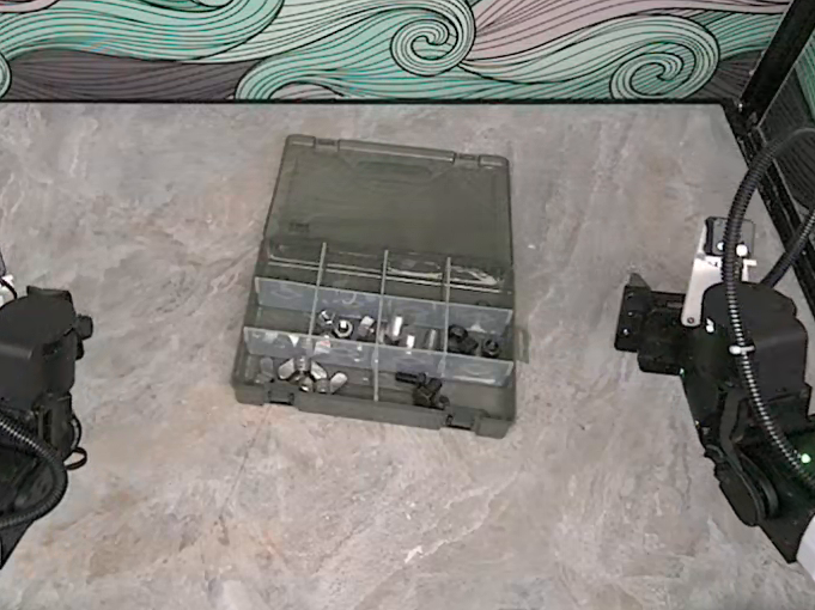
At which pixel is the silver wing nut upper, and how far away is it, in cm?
(310, 376), 95.5 cm
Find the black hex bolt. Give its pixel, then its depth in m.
(426, 395), 0.934 m
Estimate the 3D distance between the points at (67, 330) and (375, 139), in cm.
65.5
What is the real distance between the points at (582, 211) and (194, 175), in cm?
50.9
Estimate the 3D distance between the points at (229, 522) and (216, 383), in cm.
15.2
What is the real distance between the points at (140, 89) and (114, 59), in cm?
5.7
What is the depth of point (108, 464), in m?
0.92
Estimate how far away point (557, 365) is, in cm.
97.9
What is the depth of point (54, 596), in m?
0.82
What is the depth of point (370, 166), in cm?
116.3
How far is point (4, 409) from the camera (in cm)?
61.2
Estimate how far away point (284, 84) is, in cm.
125.5
